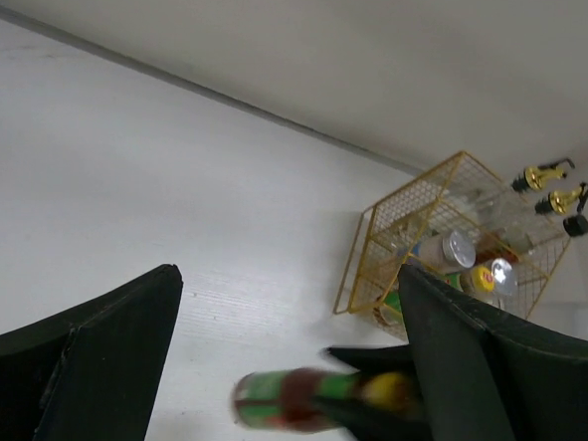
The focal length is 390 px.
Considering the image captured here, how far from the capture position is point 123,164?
21.62 inches

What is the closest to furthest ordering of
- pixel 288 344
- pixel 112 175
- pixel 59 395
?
pixel 59 395
pixel 112 175
pixel 288 344

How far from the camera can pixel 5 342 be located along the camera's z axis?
0.078 meters

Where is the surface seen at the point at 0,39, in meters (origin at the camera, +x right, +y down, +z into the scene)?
(-0.391, -0.241, 0.531)

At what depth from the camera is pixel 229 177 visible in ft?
2.048

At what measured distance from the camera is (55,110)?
0.530 m

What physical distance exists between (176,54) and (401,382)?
1.865ft

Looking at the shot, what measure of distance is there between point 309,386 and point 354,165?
1.824 feet

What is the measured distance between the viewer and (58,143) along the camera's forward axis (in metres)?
0.517

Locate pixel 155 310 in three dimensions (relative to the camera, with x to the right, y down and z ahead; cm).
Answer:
(-4.4, 2.9, 12.4)

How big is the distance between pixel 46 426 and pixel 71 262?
460 millimetres

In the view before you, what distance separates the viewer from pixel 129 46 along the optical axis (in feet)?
1.961

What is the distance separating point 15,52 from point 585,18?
782 mm

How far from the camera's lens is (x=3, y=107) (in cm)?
50.1

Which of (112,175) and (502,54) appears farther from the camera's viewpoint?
(502,54)

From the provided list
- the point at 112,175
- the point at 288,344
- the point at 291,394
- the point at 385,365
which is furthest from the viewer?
the point at 288,344

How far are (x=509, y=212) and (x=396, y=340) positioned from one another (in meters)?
0.284

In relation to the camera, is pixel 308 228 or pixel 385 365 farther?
pixel 308 228

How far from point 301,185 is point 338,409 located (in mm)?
476

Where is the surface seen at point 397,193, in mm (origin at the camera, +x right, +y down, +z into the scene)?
(177, -46, 663)

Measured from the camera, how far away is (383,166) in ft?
2.679

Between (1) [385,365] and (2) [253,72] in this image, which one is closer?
(1) [385,365]

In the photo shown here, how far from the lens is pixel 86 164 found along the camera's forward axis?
1.721 ft
